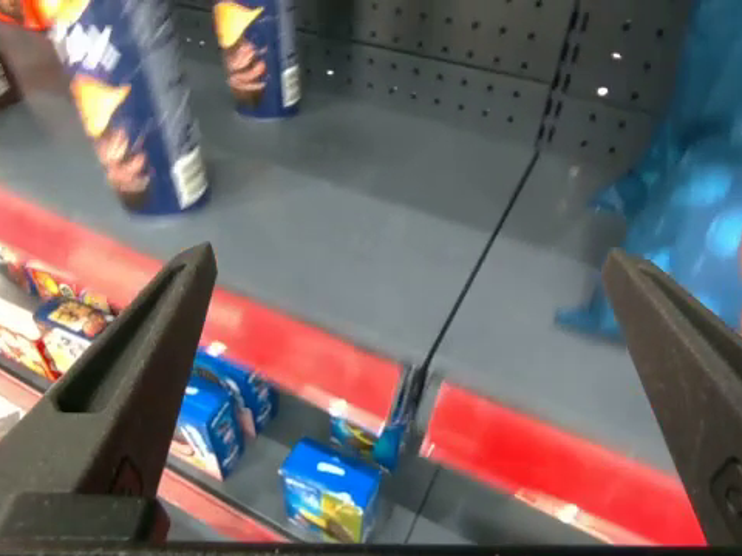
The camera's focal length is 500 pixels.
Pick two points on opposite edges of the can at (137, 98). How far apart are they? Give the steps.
Real size ≈ 6.6 cm
Edges: (80, 113), (186, 87)
Apparent size = sqrt((186 - 80)^2 + (113 - 87)^2) = 109 px
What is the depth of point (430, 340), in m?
0.296
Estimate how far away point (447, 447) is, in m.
0.281
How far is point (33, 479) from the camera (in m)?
0.063
